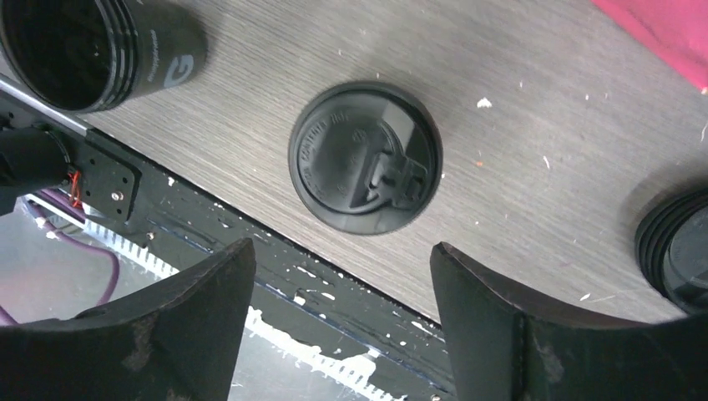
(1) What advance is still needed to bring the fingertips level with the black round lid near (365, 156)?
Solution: 6 cm
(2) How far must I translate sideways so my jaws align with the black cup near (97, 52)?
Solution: 18 cm left
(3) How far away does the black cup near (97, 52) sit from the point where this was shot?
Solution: 26 cm
